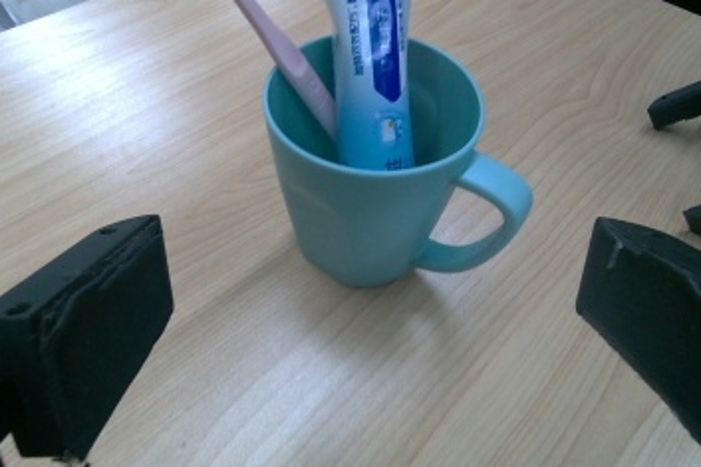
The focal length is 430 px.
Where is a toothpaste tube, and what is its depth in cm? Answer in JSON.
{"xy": [370, 20], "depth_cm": 15.6}
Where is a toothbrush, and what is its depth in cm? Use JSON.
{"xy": [290, 60], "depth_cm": 17.4}
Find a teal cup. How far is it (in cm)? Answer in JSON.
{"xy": [364, 213], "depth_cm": 16.9}
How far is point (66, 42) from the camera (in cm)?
34.5
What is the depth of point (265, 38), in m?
0.165
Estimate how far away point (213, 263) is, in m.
0.240
